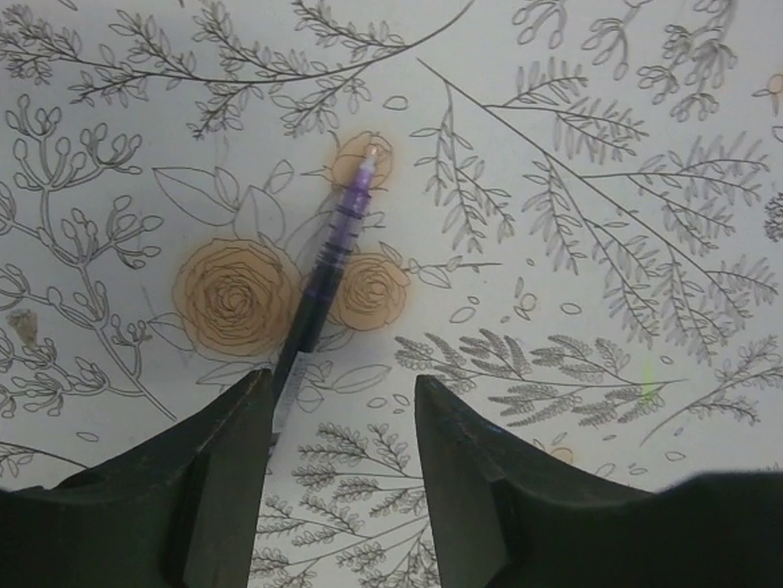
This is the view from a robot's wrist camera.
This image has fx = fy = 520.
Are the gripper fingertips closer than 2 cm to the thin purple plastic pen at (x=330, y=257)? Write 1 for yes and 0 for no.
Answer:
0
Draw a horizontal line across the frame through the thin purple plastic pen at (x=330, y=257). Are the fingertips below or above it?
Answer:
below
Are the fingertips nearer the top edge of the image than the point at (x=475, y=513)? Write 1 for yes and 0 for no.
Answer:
1
